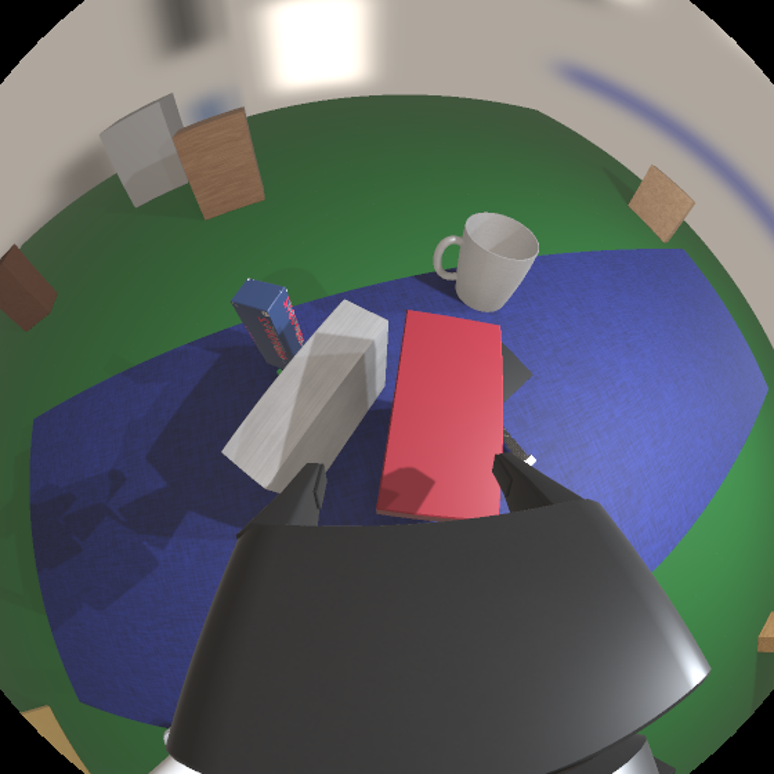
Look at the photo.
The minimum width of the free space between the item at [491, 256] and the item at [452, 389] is 14.5 centimetres.
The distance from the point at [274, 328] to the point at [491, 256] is 22.7 centimetres.
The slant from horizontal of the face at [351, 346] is 0°.
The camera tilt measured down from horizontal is 65°.
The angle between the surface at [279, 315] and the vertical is 0°.
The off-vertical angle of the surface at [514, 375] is 90°.
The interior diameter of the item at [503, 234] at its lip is 8.7 centimetres.
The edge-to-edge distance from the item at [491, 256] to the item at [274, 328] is 17.8 centimetres.
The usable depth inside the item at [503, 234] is 9.9 centimetres.
